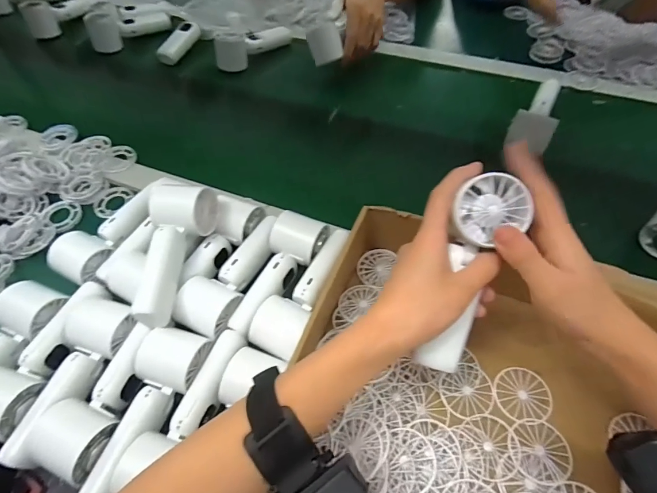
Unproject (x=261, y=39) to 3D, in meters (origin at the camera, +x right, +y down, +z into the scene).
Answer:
(-0.128, -0.395, 0.723)

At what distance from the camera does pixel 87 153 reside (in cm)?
56.1

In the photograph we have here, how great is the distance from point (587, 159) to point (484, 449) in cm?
43.3

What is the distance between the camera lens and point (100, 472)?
1.014 ft

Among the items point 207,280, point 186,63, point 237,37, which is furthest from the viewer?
point 186,63

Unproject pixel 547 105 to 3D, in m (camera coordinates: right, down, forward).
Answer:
(0.316, -0.203, 0.544)

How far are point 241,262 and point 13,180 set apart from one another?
1.172ft

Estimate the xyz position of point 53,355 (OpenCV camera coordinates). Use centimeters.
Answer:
(-27.5, 10.9, 37.8)

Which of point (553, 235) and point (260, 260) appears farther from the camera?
point (260, 260)

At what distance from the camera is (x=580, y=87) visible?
63.7cm

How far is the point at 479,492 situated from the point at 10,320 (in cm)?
46.8

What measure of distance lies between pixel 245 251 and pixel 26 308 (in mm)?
229

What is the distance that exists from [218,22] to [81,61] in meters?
0.364

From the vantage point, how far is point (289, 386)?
24.7 centimetres

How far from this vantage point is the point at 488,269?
27.6 cm

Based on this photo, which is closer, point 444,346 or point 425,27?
point 444,346

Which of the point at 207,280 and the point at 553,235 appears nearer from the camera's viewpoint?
the point at 553,235

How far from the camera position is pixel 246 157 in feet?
2.047

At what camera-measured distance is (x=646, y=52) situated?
64.5 centimetres

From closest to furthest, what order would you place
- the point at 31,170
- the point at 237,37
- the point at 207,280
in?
the point at 207,280, the point at 31,170, the point at 237,37

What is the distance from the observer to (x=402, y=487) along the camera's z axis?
0.988 ft

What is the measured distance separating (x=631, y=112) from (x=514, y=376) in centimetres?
48.8

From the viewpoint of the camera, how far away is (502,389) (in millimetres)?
358
